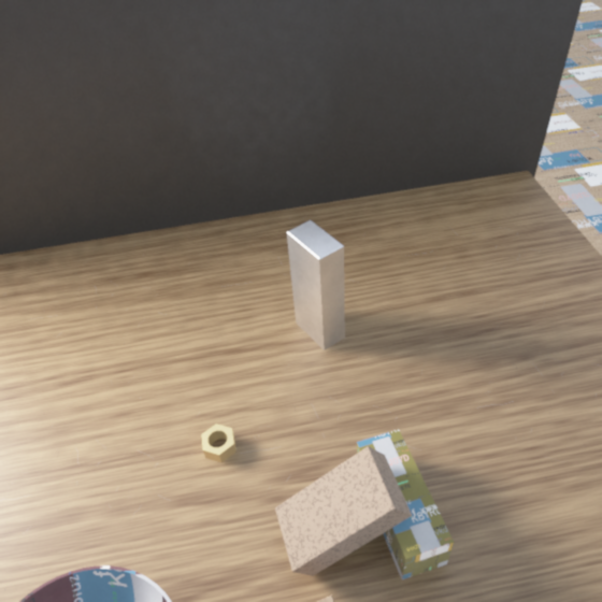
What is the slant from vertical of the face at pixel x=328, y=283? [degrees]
0°
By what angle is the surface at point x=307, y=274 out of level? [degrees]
90°
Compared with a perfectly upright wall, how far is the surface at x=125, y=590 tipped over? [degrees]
36°
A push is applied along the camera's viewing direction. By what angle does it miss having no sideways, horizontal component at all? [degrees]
45°
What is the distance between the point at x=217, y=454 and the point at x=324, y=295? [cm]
15.9cm
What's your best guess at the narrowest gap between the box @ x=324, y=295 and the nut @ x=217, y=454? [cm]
12.0cm
